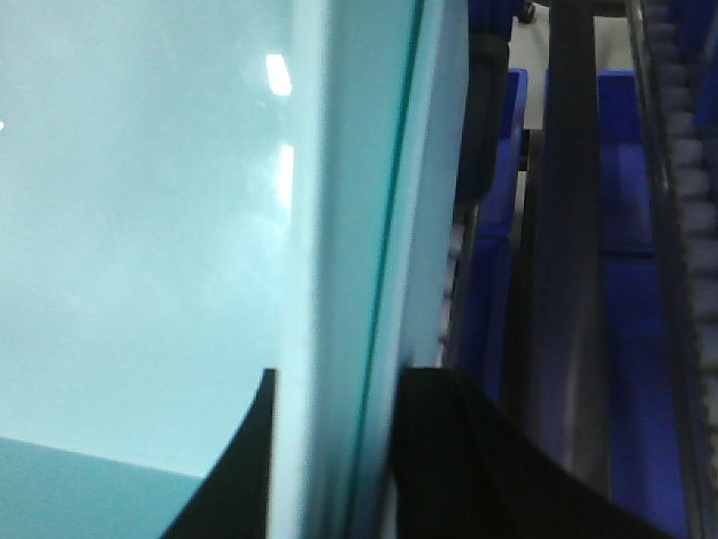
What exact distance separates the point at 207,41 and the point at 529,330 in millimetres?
241

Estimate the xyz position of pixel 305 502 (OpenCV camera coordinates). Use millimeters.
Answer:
(-7, 29, 73)

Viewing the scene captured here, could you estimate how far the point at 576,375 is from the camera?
316 mm

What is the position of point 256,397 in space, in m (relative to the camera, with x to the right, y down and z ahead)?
(-0.017, 0.022, 0.097)

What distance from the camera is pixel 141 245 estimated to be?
21.1cm

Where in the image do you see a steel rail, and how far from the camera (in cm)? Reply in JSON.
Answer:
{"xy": [565, 283], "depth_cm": 35.4}

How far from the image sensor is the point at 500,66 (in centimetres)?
37.9

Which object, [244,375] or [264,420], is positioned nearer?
[264,420]

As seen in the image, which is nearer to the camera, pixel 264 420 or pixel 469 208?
pixel 264 420

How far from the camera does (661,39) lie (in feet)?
1.80

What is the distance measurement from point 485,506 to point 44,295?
0.654 feet

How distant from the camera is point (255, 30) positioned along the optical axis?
0.20 metres

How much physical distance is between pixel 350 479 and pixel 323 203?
1.68 inches

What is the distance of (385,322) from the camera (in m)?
0.10

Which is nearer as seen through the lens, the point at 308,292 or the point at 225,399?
the point at 308,292

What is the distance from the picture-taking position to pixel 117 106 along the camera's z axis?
21.1 centimetres

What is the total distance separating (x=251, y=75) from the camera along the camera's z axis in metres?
0.20

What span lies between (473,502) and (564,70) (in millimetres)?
525
